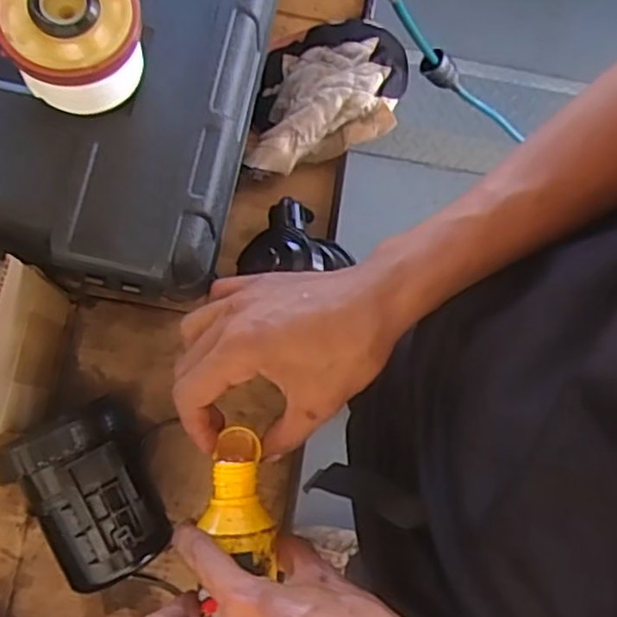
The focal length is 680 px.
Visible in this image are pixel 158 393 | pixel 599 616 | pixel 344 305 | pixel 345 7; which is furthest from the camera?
pixel 345 7

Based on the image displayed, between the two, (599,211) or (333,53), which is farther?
(333,53)

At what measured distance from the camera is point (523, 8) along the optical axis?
175.1cm

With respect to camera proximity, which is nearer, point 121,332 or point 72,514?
point 72,514

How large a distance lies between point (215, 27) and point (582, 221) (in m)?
0.277

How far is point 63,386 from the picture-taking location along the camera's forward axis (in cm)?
54.8

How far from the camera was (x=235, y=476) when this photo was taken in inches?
16.23

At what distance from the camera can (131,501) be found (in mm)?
460

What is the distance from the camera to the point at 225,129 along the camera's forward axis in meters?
0.458

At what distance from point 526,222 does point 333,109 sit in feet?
0.724

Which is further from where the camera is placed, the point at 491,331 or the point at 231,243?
the point at 231,243

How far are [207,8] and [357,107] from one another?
14.1cm

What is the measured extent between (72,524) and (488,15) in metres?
1.730

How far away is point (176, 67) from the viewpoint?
1.499 feet

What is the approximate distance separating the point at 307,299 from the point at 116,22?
197mm

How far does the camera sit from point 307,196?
0.590 meters

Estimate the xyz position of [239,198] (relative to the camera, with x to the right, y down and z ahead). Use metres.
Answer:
(-0.059, -0.094, 0.582)

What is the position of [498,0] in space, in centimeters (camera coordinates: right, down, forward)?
(49.5, -80.2, 175.0)

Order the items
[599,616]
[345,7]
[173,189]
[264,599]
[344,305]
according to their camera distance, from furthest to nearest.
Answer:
1. [345,7]
2. [173,189]
3. [344,305]
4. [264,599]
5. [599,616]

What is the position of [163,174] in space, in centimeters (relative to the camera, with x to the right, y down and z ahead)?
(-9.5, -8.7, 44.1)

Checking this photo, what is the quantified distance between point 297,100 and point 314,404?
27.5 centimetres

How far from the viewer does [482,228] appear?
38.2cm

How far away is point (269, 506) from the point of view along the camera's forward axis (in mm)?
547
